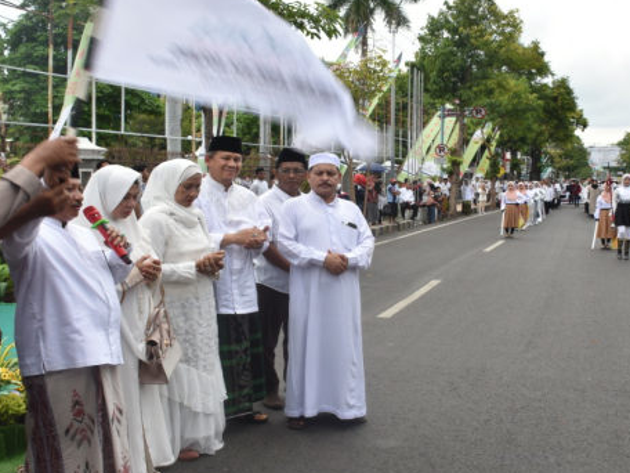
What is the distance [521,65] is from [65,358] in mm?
36276

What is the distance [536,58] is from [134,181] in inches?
1592

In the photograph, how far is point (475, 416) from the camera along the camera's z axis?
4909 mm

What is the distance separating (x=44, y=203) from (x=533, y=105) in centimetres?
3783

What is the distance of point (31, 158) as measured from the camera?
2.33 meters

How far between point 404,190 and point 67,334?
1004 inches

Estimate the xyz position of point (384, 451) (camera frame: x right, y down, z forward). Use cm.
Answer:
(40, 122, 432)

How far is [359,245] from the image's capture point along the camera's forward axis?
16.6 ft

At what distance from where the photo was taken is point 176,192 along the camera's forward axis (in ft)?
14.3

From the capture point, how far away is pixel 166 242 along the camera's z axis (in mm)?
4358

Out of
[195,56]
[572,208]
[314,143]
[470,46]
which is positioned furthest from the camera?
[572,208]

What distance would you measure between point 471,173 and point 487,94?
29.8 meters

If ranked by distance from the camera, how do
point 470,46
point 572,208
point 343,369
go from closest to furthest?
point 343,369, point 470,46, point 572,208

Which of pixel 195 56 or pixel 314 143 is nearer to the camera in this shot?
pixel 195 56

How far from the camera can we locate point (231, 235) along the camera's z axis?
4.74 m

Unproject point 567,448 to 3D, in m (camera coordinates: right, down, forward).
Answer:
(1.44, 1.21, 4.31)

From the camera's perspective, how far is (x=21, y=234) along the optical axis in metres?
2.94

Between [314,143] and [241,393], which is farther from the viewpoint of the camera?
[241,393]

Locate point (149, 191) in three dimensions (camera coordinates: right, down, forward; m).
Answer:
(-0.95, -0.26, 4.42)

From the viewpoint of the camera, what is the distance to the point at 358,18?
1263 inches

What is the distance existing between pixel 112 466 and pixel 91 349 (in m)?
0.57

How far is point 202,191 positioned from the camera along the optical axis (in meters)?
4.95

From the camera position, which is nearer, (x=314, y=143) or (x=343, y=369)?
(x=314, y=143)
